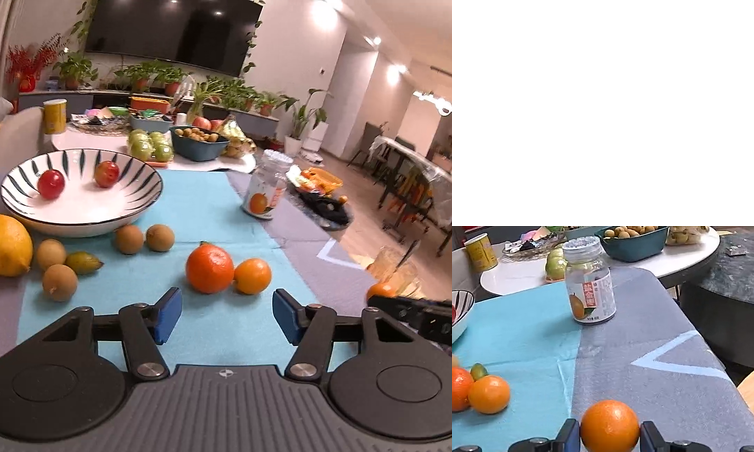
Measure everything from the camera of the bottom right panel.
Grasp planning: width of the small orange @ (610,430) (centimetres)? Approximately 3 centimetres.
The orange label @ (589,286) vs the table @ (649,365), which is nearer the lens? The closer one is the table.
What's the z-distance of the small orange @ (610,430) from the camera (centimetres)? Around 14 centimetres.
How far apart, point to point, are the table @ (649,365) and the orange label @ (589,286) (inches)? The distance is about 4 inches.
